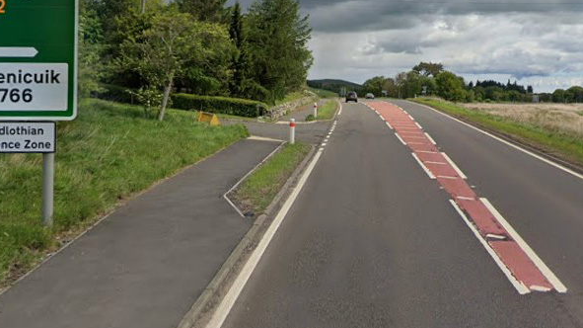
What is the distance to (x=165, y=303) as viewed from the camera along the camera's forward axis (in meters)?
5.61

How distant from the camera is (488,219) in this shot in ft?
29.9

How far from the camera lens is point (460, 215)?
943 centimetres

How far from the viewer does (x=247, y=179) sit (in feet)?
42.0

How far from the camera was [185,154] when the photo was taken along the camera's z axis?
50.4 ft

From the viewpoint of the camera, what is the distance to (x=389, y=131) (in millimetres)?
27046

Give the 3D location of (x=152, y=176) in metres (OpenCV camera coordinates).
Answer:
(-2.96, 0.24, 12.34)

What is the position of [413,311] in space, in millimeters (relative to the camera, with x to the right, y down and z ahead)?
(1179, 1407, 5336)

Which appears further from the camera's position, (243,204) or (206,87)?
(206,87)

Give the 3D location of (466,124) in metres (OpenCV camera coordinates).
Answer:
(10.22, -2.27, 31.46)

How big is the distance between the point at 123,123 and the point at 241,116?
1675 cm

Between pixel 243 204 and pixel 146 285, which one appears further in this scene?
pixel 243 204

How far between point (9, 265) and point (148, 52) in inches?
821

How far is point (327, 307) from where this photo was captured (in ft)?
18.1

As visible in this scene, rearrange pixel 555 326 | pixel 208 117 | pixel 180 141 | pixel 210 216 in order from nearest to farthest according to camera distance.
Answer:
pixel 555 326, pixel 210 216, pixel 180 141, pixel 208 117

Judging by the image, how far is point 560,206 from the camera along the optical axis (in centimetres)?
999

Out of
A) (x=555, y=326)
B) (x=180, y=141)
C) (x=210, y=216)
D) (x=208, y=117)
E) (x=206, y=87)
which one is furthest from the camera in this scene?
(x=206, y=87)

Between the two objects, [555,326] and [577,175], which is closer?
[555,326]

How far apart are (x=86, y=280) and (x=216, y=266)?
138 cm

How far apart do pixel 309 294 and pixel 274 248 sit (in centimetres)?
182

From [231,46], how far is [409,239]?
24.8 m

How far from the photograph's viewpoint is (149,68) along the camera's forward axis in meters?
26.0

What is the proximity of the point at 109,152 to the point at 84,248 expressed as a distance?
271 inches
